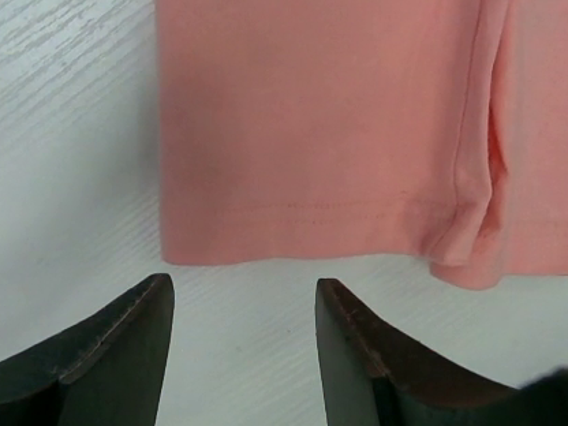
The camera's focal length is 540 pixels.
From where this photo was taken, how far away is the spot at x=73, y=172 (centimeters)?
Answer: Roughly 20.4 centimeters.
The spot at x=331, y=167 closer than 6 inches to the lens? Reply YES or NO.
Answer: NO.
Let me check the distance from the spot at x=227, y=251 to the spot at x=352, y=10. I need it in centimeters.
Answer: Roughly 10.7 centimeters.
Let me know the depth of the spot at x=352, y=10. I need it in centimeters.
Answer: Roughly 20.2 centimeters.
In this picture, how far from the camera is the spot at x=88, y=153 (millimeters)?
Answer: Roughly 203 millimeters.
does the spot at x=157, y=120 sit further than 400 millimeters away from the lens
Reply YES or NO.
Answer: NO.
